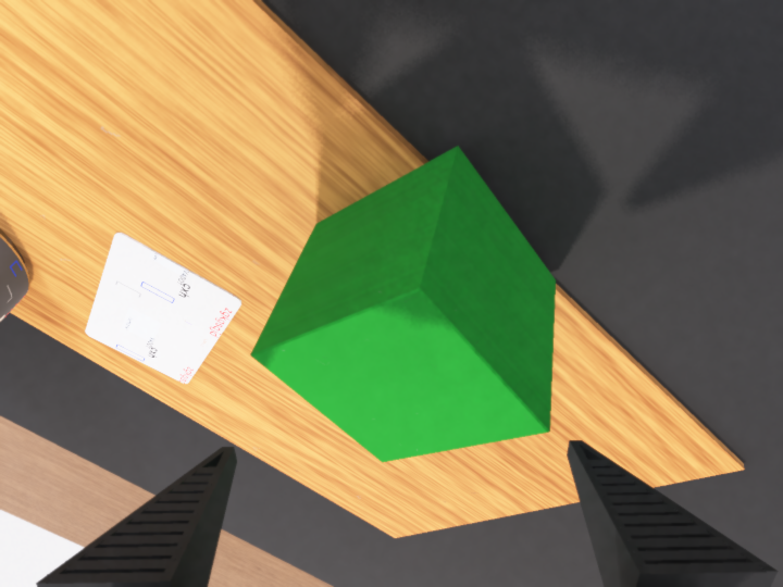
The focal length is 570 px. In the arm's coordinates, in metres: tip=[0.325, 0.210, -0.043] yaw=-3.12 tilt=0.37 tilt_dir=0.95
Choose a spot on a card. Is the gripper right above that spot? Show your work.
Card: pixel (158, 310)
Spot straight below the gripper: (409, 415)
Gap right in the image: about -0.124 m
Gap up in the image: about -0.044 m (measured parallel to the ground, though from here the point appears above the landing spot)
Image right, in the arm's axes = (cos(yaw), sin(yaw)) = (cos(-3.12), sin(-3.12)) = (-1.000, -0.022)
Image up, in the arm's axes = (-sin(yaw), cos(yaw)) = (0.022, -1.000)
Move = gap right * image right + gap up * image up = -0.124 * (-1.000, -0.022) + (-0.044) * (0.022, -1.000) = (0.123, 0.047) m
Goal = tip + move = (0.325, 0.210) + (0.123, 0.047) = (0.448, 0.257) m
Distance to move = sqrt(0.123^2 + 0.047^2) = 0.132 m
Lined up (within 0.02 m)? 0.132 >= 0.02, so no
